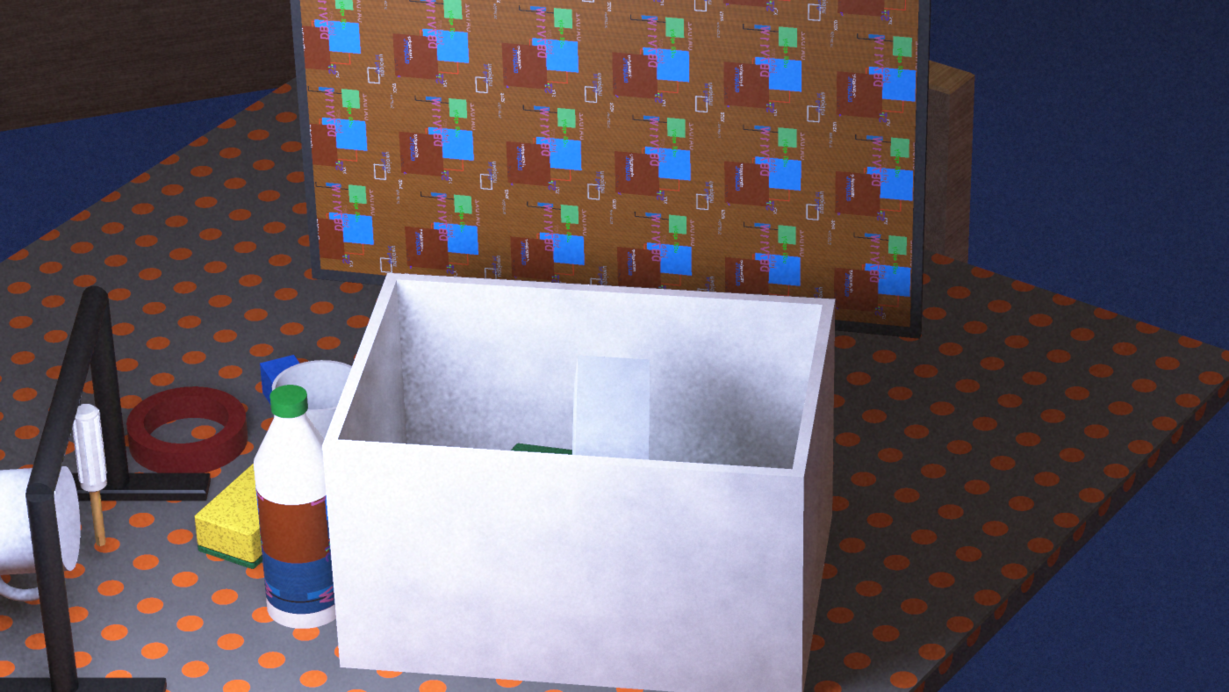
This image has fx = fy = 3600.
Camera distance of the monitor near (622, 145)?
About 10.1ft
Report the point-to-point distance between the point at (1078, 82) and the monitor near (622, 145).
About 8.5ft
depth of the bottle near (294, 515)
About 9.6ft
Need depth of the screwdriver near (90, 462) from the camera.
About 9.8ft
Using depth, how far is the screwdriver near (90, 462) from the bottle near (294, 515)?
About 0.6ft
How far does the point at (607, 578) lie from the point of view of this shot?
About 9.4ft
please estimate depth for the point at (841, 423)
About 10.6ft
